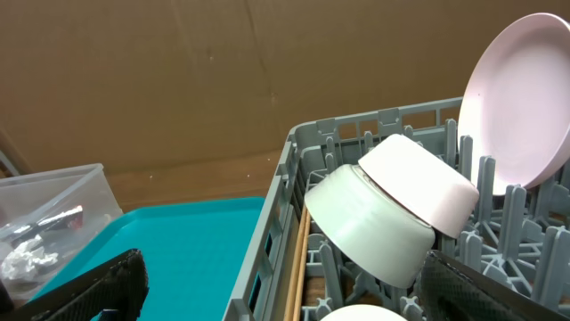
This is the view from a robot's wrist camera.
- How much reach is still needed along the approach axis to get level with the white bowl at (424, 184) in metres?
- Around 0.141m to go.
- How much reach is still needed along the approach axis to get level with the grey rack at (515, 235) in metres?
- Around 0.128m to go.
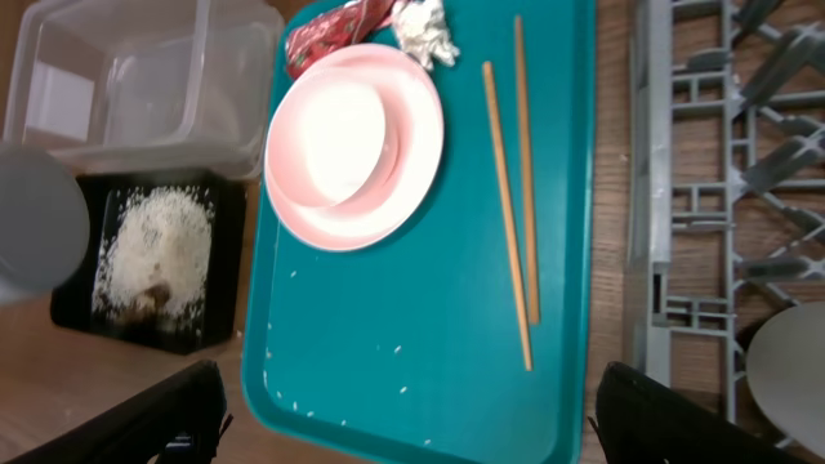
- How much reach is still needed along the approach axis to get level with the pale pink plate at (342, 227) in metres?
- Around 0.269m to go.
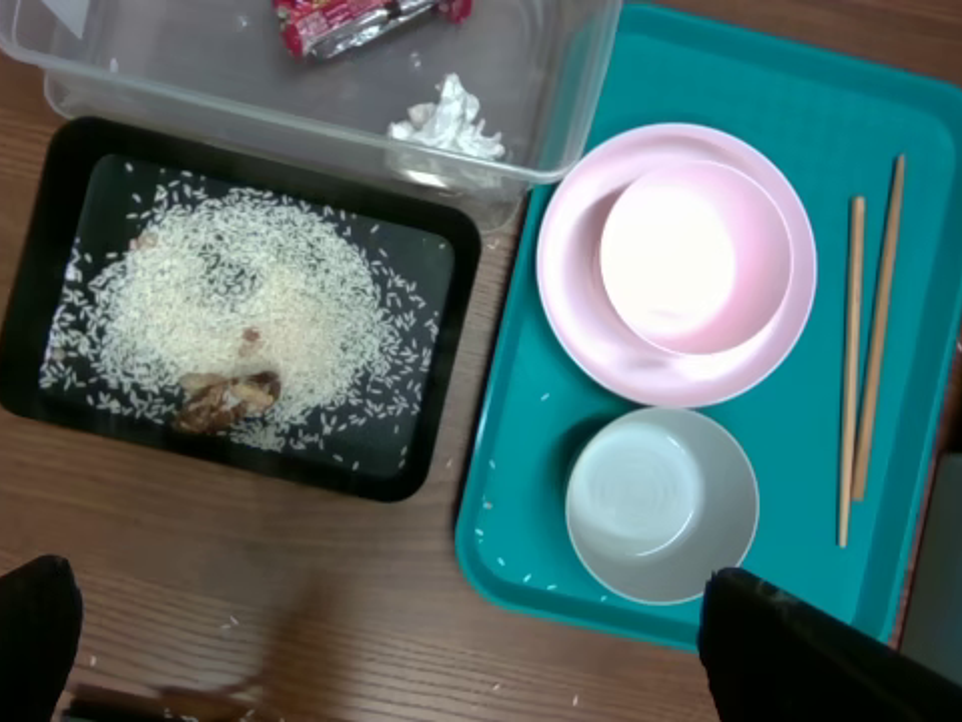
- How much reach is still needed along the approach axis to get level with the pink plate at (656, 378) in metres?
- Around 0.312m to go.
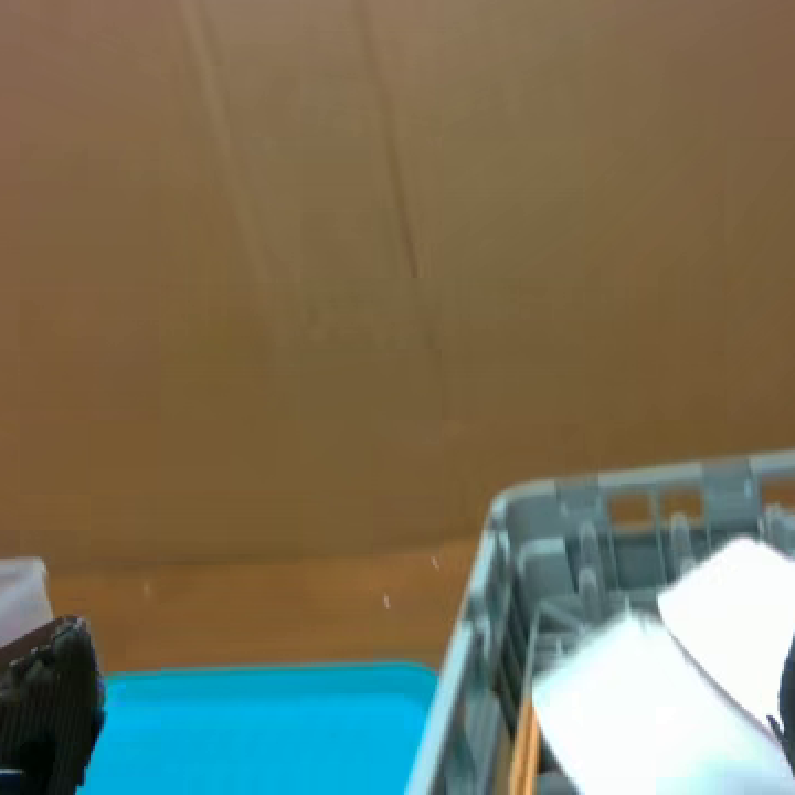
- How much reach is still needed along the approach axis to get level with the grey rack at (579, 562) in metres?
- Around 0.323m to go.
